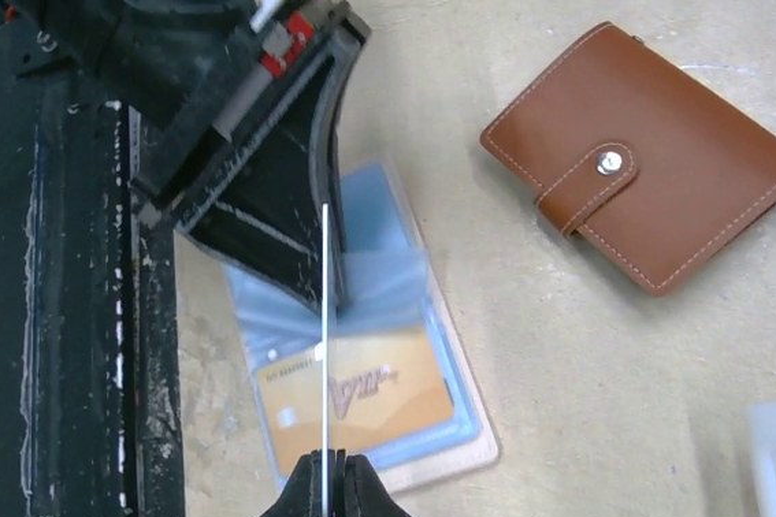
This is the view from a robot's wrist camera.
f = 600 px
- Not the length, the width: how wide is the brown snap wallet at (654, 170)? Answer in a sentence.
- I'd estimate 10.3cm.
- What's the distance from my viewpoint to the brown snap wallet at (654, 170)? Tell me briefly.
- 23.2cm from the camera.
